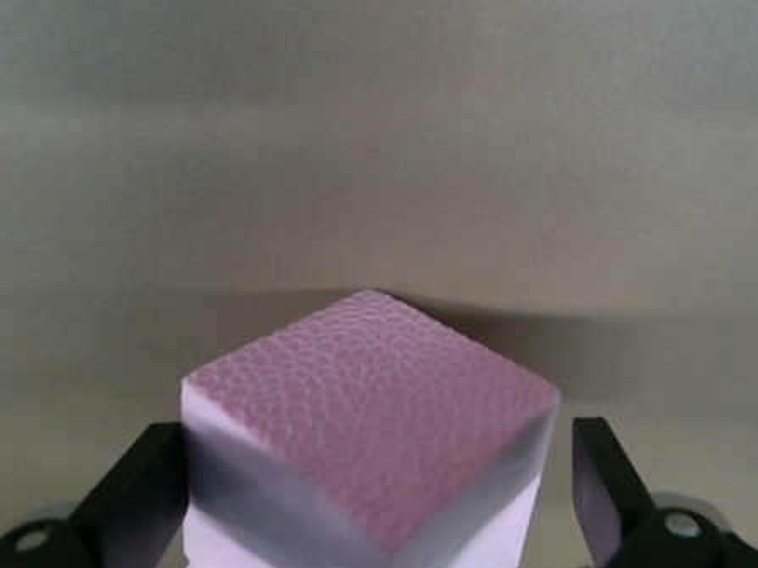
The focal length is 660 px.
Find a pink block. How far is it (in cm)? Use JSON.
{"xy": [365, 441], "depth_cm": 12.9}
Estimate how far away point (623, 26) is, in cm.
14.9
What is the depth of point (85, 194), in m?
0.172
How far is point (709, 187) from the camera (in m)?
0.162
